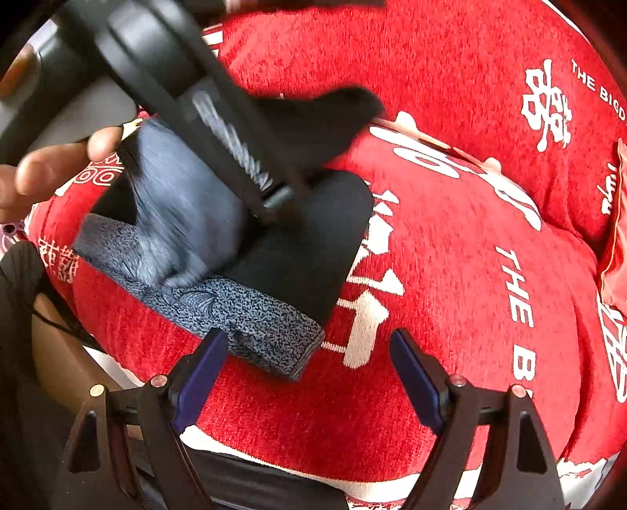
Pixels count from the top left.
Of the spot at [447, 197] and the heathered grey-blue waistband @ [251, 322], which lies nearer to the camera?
the heathered grey-blue waistband @ [251, 322]
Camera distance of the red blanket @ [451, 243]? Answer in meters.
~0.222 meters
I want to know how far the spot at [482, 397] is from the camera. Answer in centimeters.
~5.9 centimeters
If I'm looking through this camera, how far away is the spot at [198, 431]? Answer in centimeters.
~13.8 centimeters
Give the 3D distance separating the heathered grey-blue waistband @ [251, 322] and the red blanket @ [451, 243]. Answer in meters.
~0.211 meters
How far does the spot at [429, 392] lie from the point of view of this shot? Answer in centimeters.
~6.8 centimeters
